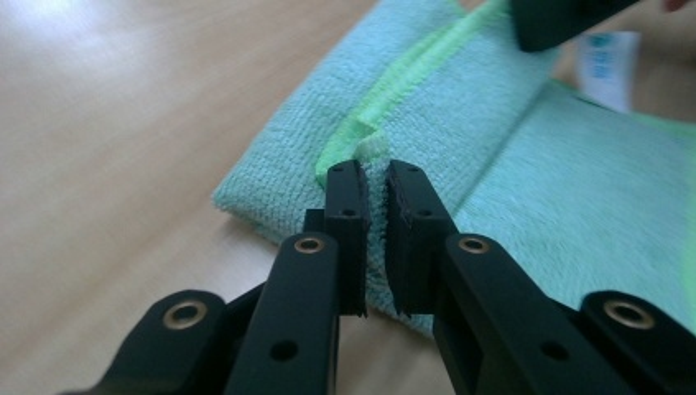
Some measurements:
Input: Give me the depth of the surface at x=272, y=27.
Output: about 17.2 centimetres
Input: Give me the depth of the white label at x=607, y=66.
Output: about 17.6 centimetres
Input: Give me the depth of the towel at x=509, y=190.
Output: about 12.3 centimetres
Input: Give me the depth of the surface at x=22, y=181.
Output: about 12.3 centimetres
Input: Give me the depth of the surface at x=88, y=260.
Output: about 11.1 centimetres
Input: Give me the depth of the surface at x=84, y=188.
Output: about 12.3 centimetres
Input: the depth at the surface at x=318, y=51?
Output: about 16.6 centimetres
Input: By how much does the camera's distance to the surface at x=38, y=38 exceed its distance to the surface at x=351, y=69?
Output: about 3.9 centimetres
